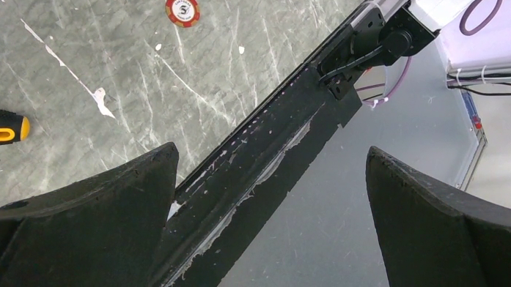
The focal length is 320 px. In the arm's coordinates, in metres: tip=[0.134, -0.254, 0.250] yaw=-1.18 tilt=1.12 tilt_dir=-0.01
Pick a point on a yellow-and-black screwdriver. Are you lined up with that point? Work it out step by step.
Yellow-and-black screwdriver: at (1, 126)
Going straight down, the gripper lands at: (137, 143)
Error right in the image ≈ -0.109 m
Error up in the image ≈ 0.014 m
Image right, in the arm's axes = (cos(yaw), sin(yaw)) = (cos(-1.18), sin(-1.18)) = (0.381, -0.925)
Image up, in the arm's axes = (-sin(yaw), cos(yaw)) = (0.925, 0.381)
Move = error right · image right + error up · image up = -0.109 · (0.381, -0.925) + 0.014 · (0.925, 0.381) = (-0.029, 0.106) m
Goal = tip + move = (0.134, -0.254) + (-0.029, 0.106) = (0.105, -0.148) m
Distance to move = √((-0.029)² + 0.106²) = 0.110 m
Lined up (within 0.02 m)? 0.110 ≥ 0.02, so no
